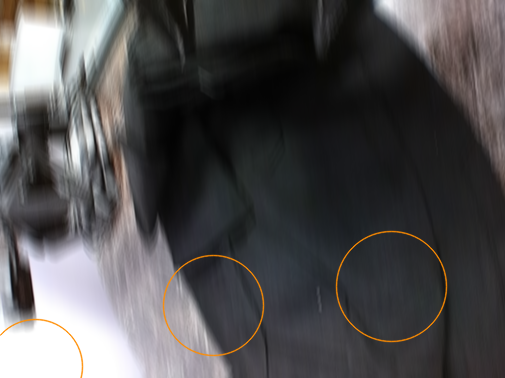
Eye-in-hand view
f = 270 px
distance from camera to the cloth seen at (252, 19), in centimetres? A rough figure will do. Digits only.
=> 12
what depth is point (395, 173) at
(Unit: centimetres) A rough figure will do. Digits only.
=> 12
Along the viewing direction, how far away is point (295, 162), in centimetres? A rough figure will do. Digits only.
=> 15
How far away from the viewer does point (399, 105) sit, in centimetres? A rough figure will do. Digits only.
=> 11
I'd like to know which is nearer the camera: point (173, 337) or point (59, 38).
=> point (173, 337)
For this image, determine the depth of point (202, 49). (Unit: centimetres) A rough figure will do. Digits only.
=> 12
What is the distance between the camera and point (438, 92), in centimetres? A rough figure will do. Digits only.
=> 10
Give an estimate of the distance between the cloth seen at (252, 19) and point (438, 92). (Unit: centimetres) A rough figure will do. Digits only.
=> 10
